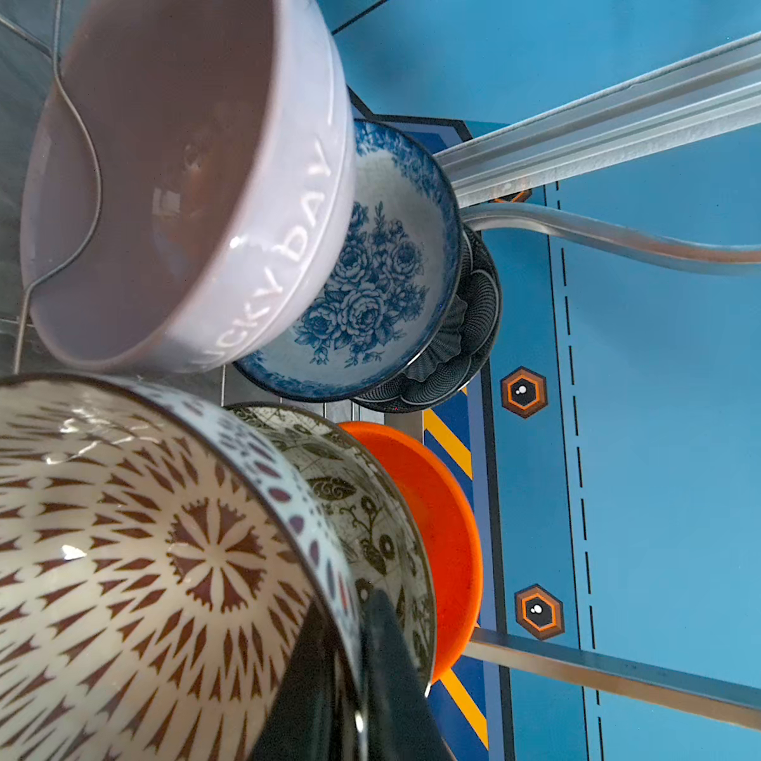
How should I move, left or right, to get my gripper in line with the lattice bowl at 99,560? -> Left
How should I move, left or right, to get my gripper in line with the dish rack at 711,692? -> Right
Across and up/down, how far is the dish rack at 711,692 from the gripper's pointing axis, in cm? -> 17.3 centimetres to the right; 13.4 centimetres down
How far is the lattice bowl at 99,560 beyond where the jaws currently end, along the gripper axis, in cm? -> Roughly 2.9 centimetres
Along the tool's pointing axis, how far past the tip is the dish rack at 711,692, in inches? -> Roughly 2.3 inches
